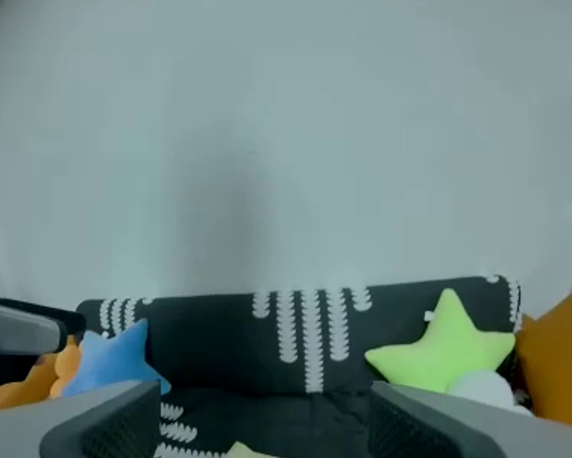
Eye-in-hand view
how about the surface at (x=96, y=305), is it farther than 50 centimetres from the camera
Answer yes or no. yes
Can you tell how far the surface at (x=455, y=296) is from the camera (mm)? 540 millimetres
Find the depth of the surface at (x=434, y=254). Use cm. 61.1 centimetres
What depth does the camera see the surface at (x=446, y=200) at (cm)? 58.8 centimetres
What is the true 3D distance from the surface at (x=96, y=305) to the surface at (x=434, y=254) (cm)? 117.8 centimetres
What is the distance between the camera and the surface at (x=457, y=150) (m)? 0.564 metres
